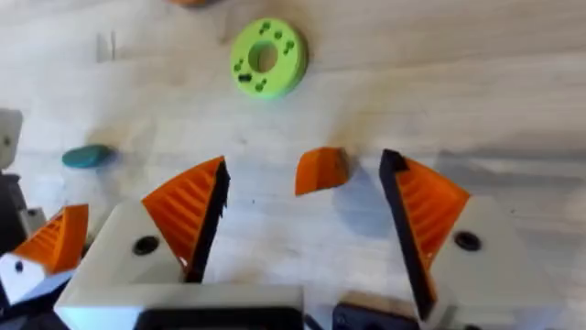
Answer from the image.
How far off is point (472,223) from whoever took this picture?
About 17.9 cm

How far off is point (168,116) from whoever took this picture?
About 46.8 cm

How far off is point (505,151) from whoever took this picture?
About 30.3 cm

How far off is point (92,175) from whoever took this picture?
About 52.0 cm

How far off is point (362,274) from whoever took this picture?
About 34.7 cm

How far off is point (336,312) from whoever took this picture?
About 34.7 cm

